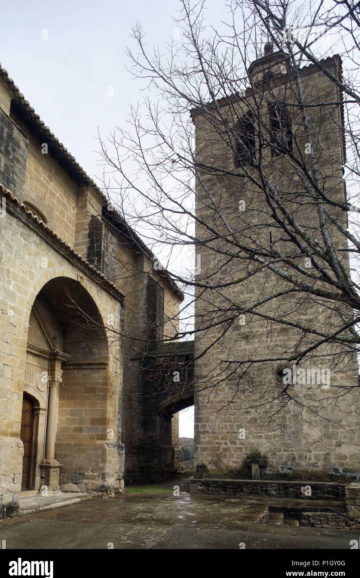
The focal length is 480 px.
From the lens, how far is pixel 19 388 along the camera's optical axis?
7147 millimetres

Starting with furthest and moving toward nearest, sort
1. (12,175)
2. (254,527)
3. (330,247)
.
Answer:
(12,175) → (254,527) → (330,247)

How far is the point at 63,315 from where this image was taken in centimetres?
1045

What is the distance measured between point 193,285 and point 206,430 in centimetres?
734

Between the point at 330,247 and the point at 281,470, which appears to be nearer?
the point at 330,247

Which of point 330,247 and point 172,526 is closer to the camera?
point 330,247

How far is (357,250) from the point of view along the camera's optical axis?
188 inches

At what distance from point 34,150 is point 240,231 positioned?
24.5 ft

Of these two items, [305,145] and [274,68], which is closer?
[305,145]

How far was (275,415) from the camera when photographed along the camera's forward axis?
36.6 ft

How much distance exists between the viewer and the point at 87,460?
33.0 feet

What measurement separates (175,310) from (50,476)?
1280 centimetres

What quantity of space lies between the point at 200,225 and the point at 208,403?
4639mm

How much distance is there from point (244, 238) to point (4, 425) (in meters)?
7.64

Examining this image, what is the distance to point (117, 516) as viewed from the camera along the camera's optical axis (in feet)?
23.4

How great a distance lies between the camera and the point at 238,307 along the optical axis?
5.17 m

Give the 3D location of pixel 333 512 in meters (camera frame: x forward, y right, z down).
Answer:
(9.35, 2.98, 4.36)

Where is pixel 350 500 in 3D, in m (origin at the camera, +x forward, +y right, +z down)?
(9.23, 3.28, 4.06)

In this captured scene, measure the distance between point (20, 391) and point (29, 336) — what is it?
257 cm

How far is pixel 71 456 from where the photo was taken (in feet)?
33.4

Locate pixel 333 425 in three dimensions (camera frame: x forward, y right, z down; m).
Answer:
(10.58, 3.38, 3.01)

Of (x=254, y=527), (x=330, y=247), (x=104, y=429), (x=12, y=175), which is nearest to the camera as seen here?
(x=330, y=247)
